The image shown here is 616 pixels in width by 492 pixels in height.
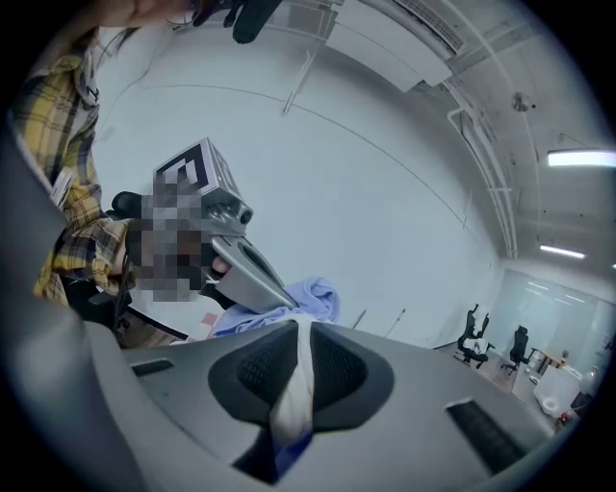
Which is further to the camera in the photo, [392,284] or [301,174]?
[392,284]

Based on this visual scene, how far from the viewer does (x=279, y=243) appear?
0.965 m

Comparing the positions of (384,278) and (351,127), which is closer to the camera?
(351,127)

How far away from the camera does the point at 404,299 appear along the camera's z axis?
1321 mm

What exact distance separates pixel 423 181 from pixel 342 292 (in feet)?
4.413

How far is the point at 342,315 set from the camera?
3.848 ft

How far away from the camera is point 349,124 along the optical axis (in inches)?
36.41

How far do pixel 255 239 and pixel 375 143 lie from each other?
121.7cm

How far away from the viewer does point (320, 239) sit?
1.021 metres

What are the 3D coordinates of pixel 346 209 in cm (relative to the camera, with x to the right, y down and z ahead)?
(28.5, -25.7, 102.7)

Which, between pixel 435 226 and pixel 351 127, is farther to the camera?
pixel 435 226

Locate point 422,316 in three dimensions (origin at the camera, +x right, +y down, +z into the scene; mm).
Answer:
(1481, 926, 1469)

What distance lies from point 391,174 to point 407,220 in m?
0.442

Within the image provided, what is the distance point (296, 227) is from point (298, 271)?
0.315m

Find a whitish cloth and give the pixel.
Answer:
[294, 383]

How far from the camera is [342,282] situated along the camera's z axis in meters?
1.115

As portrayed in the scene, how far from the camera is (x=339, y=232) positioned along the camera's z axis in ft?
3.418

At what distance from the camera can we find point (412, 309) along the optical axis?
4.560 ft
